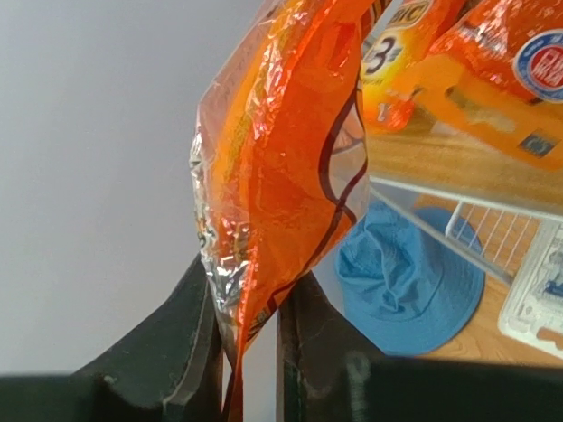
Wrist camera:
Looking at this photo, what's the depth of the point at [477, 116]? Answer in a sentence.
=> In camera coordinates, the point at [477, 116] has a depth of 21.3 centimeters.
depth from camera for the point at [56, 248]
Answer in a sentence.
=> In this image, the depth of the point at [56, 248] is roughly 76.7 centimeters.
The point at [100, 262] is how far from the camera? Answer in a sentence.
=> Along the camera's viewing axis, the point at [100, 262] is 79.6 centimeters out.
